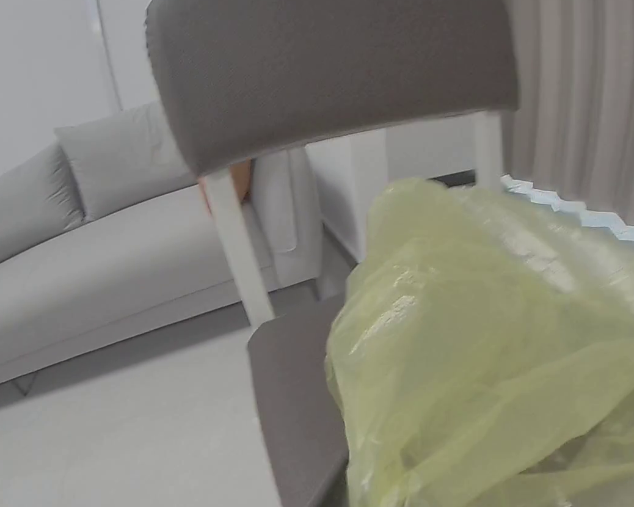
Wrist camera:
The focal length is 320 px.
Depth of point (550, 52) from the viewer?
121.1 centimeters

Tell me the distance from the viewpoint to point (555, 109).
131.0 centimeters

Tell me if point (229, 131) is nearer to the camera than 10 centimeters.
No

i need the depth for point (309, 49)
26.0 centimeters

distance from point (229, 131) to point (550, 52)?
182.6 centimeters

